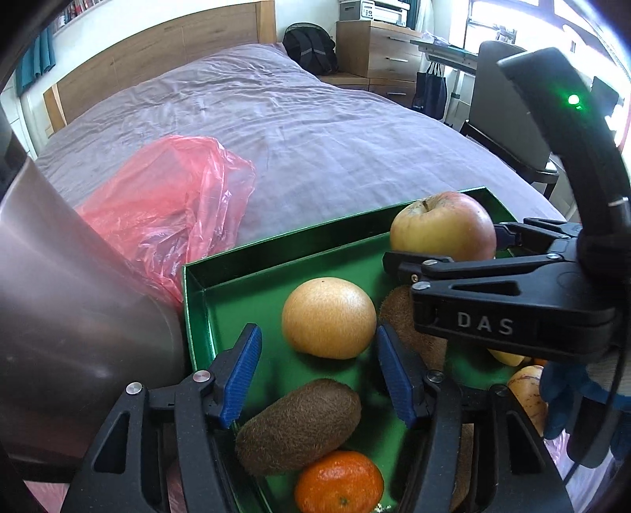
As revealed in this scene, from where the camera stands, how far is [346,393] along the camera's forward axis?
106 mm

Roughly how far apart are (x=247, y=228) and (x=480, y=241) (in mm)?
178

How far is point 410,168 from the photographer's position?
26.2cm

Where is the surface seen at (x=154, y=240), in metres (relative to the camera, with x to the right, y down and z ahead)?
(-0.138, -0.021, 0.173)

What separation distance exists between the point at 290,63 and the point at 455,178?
3.648 feet

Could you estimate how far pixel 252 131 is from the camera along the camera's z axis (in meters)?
0.334

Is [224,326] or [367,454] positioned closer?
[367,454]

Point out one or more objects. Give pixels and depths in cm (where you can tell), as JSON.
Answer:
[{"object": "metal cylinder", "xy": [59, 296]}, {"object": "mandarin", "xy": [339, 483]}, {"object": "crumpled red plastic bag", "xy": [166, 213], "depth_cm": 20.0}, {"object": "kiwi", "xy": [300, 426], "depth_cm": 9.1}, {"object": "green tray", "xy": [252, 257], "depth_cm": 16.8}, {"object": "apple", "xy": [444, 227], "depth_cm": 12.3}]

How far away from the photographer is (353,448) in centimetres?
10.9

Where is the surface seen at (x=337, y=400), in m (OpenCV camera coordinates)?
(0.010, 0.064, 0.102)

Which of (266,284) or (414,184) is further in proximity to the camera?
(414,184)

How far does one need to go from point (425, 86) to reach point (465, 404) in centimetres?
160.5

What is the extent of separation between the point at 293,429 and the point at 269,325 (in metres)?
0.077

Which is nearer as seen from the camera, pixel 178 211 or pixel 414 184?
pixel 178 211

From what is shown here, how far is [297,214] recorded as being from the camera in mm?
212

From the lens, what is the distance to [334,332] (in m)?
0.109

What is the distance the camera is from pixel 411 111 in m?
0.462

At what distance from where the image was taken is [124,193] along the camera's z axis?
221 millimetres
